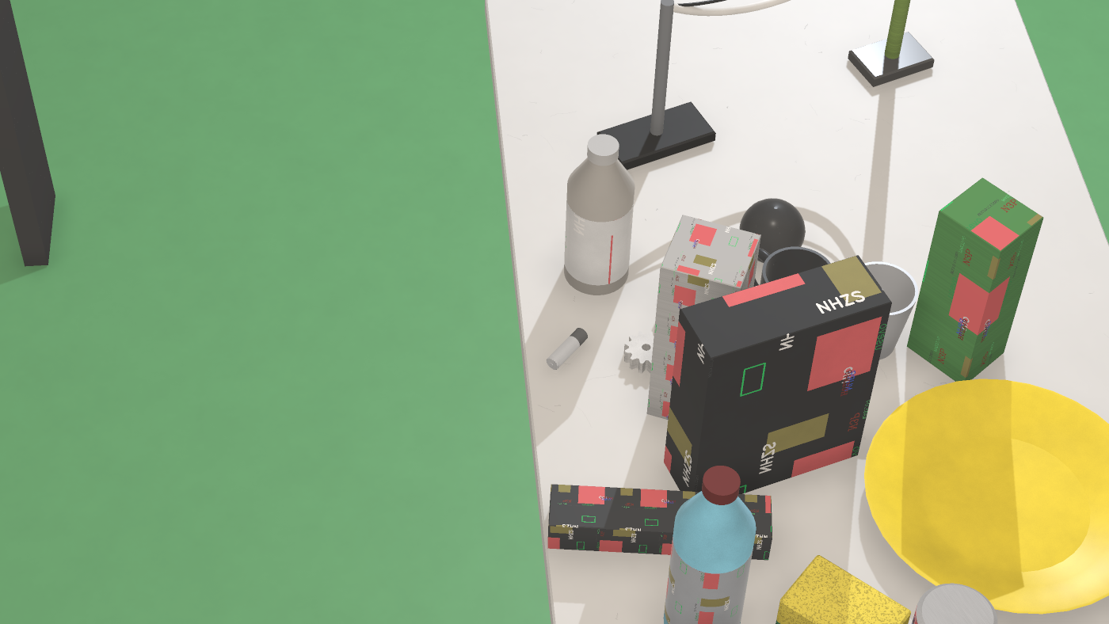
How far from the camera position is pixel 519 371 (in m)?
3.080

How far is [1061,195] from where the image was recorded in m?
2.102

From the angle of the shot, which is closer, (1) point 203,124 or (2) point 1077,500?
(2) point 1077,500

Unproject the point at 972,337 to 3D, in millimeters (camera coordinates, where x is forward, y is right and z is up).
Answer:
(1873, 394, -24)

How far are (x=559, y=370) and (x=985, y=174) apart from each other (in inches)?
21.11

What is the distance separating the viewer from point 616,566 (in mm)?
1775

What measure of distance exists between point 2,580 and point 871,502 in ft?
4.849

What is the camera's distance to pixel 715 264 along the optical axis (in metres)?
1.741

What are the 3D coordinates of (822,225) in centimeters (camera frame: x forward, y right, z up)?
(206.5, 27.9, 9.0)

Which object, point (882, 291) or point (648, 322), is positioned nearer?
point (882, 291)

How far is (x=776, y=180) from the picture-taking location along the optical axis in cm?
210.8

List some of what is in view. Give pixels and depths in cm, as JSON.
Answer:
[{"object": "bottle", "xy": [599, 220], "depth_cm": 191.2}]

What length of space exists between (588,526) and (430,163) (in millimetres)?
1700

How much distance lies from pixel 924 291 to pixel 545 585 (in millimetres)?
1077

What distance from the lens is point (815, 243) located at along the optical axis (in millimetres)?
2047

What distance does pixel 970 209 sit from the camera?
181.4cm

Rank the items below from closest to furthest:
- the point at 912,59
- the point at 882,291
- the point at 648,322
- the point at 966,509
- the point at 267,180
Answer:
the point at 882,291, the point at 966,509, the point at 648,322, the point at 912,59, the point at 267,180

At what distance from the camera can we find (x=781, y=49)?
2.248 m
